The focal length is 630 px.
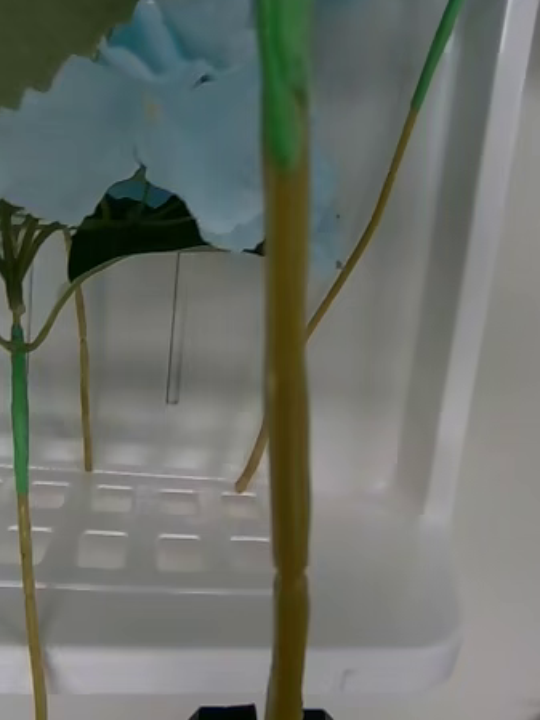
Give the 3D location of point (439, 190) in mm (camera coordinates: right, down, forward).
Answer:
(70, -70, 267)

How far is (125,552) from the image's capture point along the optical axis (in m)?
0.204

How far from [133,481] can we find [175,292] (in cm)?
7.9

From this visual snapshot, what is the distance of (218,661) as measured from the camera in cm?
16.5

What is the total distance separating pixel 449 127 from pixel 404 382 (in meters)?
0.106

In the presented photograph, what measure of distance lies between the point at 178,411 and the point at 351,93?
0.483ft

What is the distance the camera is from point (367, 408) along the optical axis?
27.7 centimetres

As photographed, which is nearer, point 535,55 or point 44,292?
point 44,292

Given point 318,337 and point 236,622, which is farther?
point 318,337

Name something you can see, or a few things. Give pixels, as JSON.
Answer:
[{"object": "blue flower", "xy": [189, 108]}]

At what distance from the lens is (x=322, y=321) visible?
0.890 ft

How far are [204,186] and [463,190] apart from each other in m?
0.150

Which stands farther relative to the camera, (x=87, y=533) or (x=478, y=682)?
(x=478, y=682)

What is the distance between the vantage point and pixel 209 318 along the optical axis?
0.860 feet

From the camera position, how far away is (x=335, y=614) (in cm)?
18.4

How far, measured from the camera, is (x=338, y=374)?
0.900 feet

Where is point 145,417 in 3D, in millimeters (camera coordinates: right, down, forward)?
(-52, 25, 263)

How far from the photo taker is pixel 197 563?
20.3 cm
